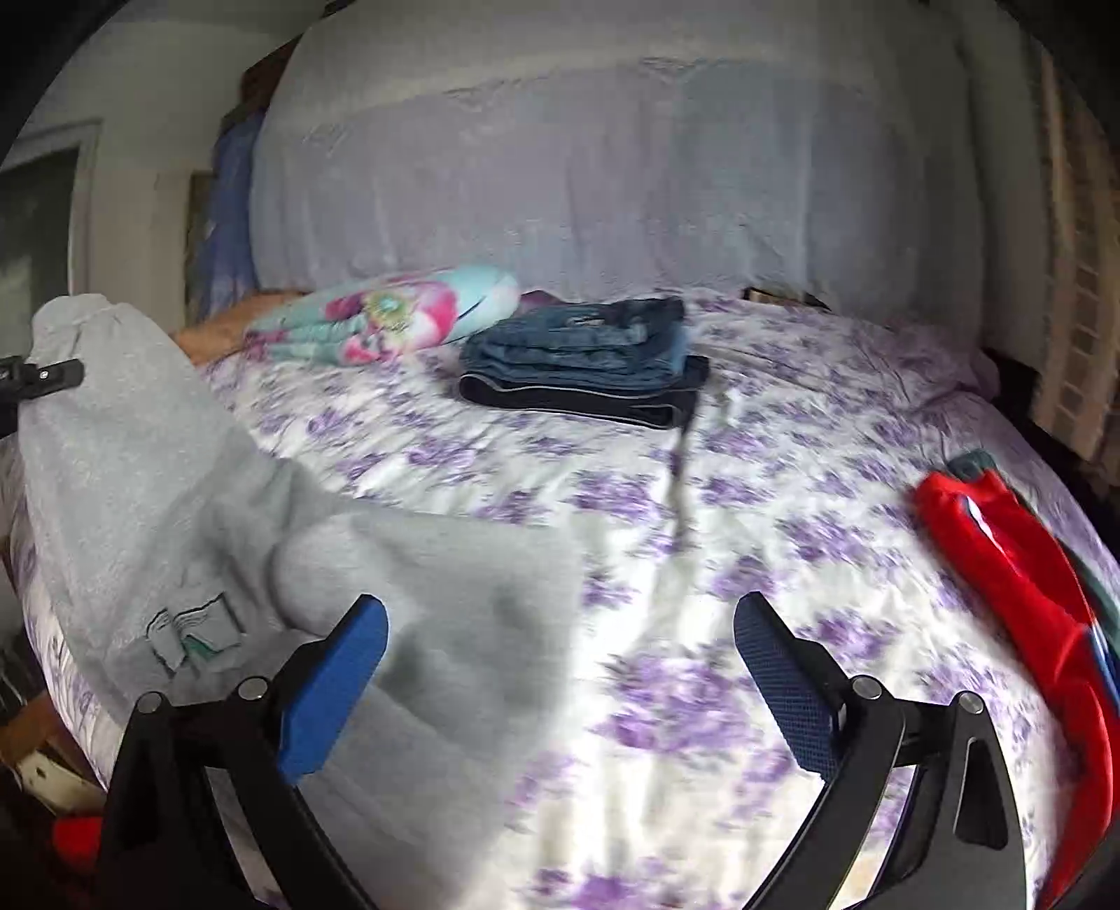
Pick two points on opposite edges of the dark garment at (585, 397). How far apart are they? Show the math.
Physical size ≈ 23.9 cm
Edge pixels: (482, 404), (698, 391)
Size in the image = sqrt((698 - 482)^2 + (404 - 391)^2) = 216 px
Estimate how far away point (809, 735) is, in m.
0.063
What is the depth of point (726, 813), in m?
0.113
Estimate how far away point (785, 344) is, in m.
0.620
